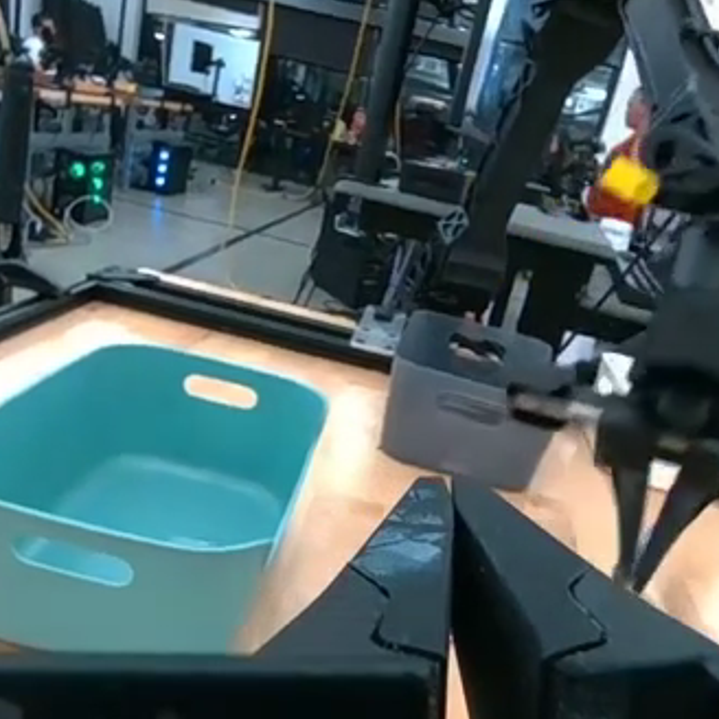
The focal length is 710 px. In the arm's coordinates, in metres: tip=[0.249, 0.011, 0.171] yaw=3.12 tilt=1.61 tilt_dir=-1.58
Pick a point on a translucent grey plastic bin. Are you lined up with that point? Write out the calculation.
Translucent grey plastic bin: pixel (450, 432)
Going straight down, the gripper lands: below the picture
Offset right in the picture ≈ 0.080 m
Offset up in the picture ≈ 0.419 m
Picture right, in the arm's axes = (cos(yaw), sin(yaw)) = (cos(3.12), sin(3.12)) = (-1.000, 0.022)
Picture up, in the arm's axes = (-sin(yaw), cos(yaw)) = (-0.022, -1.000)
Move = offset right × picture right + offset up × picture up = 0.080 × (-1.000, 0.022) + 0.419 × (-0.022, -1.000) = (-0.089, -0.417) m
New position = tip + move = (0.249, 0.011) + (-0.089, -0.417) = (0.160, -0.406) m
Distance to move = √((-0.089)² + (-0.417)²) = 0.426 m
Lined up (within 0.02 m)? 0.426 ≥ 0.02, so no
